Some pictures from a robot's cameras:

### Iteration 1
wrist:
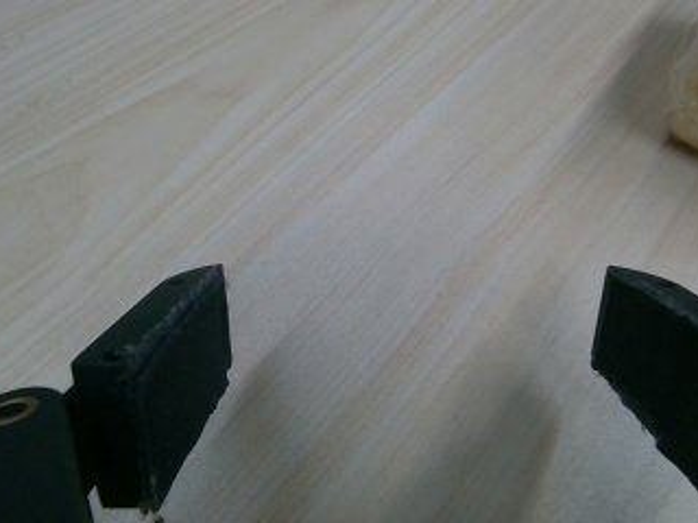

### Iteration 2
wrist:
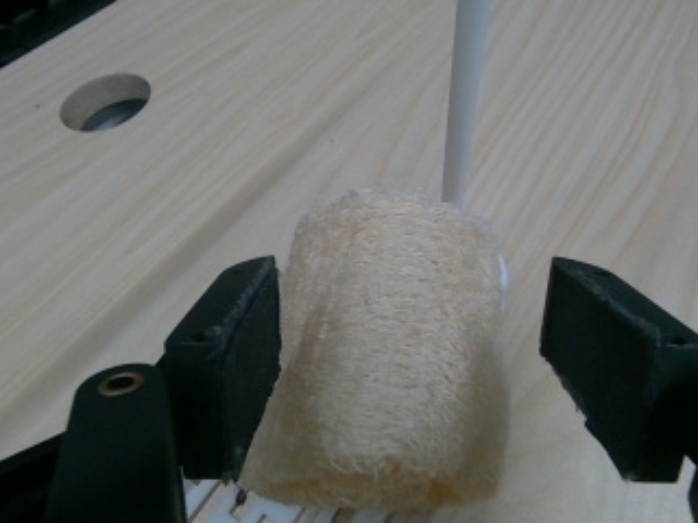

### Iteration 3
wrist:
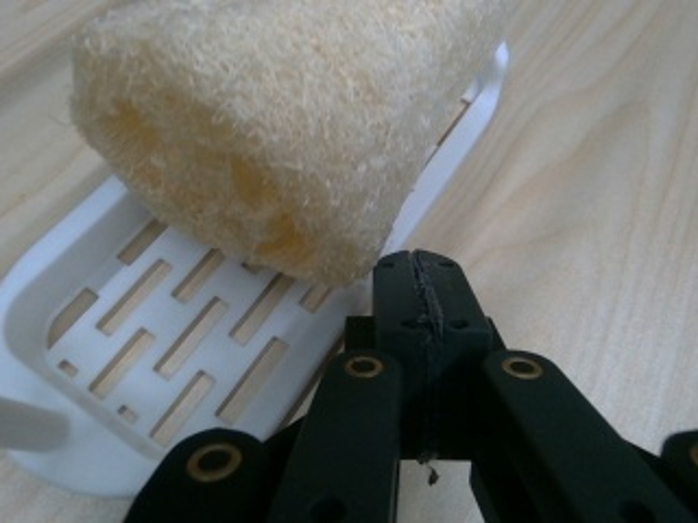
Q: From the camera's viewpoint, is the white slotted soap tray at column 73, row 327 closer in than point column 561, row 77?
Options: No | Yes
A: Yes
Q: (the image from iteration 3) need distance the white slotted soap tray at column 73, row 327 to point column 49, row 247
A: 2.0 cm.
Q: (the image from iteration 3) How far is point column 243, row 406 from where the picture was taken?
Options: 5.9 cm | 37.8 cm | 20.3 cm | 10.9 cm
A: 10.9 cm
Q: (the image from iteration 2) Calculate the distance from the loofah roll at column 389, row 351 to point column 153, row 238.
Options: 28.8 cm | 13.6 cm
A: 13.6 cm
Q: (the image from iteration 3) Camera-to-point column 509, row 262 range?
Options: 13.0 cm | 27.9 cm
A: 13.0 cm
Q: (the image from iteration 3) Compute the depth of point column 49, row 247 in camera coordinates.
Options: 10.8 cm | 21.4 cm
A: 10.8 cm
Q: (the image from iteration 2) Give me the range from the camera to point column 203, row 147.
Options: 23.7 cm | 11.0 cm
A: 23.7 cm
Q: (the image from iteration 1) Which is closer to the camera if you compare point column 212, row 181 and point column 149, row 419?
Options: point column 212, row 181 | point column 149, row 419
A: point column 149, row 419
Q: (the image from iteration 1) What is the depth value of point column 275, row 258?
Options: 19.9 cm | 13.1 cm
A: 13.1 cm
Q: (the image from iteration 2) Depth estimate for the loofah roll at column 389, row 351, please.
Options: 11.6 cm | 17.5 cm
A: 11.6 cm
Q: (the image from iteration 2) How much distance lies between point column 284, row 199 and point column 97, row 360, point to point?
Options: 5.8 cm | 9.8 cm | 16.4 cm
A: 9.8 cm
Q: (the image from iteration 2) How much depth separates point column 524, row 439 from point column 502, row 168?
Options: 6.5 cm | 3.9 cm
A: 6.5 cm
